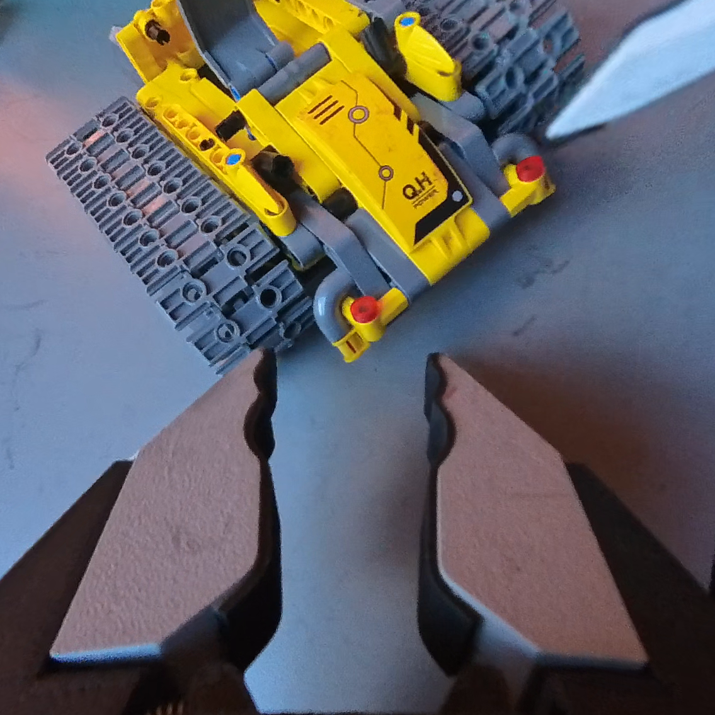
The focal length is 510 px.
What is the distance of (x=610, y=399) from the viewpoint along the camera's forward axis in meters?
0.15

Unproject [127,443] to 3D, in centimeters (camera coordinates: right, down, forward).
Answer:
(-8.5, 3.3, 18.5)

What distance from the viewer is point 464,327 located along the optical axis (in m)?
0.18

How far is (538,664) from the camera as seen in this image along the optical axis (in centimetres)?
5.9

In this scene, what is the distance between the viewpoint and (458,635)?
6.7 cm

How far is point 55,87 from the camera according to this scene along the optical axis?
29.9 cm

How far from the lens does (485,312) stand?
0.579ft

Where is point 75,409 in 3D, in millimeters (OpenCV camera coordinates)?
(-111, 22, 197)

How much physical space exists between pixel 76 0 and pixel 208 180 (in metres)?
0.27

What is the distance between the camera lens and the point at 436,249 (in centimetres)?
14.9

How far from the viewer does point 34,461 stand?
0.19 metres

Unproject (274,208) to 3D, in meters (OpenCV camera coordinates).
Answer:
(-0.023, -0.040, 0.146)

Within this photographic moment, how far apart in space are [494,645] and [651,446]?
0.352 ft

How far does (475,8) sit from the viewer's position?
17.1 cm
